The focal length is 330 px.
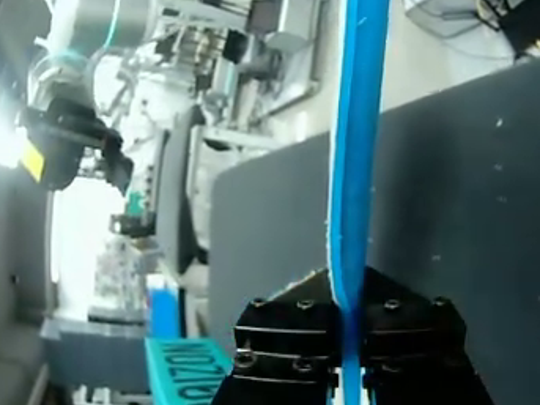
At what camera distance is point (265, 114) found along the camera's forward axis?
234.9cm

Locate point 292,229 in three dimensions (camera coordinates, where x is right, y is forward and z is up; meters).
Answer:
(0.026, 0.404, -0.033)

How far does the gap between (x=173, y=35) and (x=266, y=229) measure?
3.340 meters

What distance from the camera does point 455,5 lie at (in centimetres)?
70.3

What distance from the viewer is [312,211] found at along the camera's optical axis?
14.33 inches

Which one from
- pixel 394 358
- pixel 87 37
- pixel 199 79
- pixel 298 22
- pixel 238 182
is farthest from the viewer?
pixel 199 79

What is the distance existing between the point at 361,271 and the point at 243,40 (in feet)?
8.332

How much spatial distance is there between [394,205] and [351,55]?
8.10 inches

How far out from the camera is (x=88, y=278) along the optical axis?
466.7 centimetres

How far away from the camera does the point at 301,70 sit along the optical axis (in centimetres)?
188.1

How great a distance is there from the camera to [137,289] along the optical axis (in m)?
5.198

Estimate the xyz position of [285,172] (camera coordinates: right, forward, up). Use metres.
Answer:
(0.021, 0.436, 0.039)

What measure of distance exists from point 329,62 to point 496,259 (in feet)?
5.836

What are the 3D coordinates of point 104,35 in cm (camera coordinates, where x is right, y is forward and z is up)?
(-25.5, 39.7, 22.2)

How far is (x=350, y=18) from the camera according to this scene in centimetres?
5.9

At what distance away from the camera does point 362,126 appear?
0.223 feet

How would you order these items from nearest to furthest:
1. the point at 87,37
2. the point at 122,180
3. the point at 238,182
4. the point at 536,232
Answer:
the point at 536,232, the point at 122,180, the point at 87,37, the point at 238,182

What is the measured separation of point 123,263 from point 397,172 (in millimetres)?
5616

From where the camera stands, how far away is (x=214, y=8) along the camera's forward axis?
6.225 feet

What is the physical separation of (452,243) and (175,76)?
394.1 centimetres

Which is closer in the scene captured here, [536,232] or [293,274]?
[536,232]

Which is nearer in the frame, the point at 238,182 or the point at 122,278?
the point at 238,182
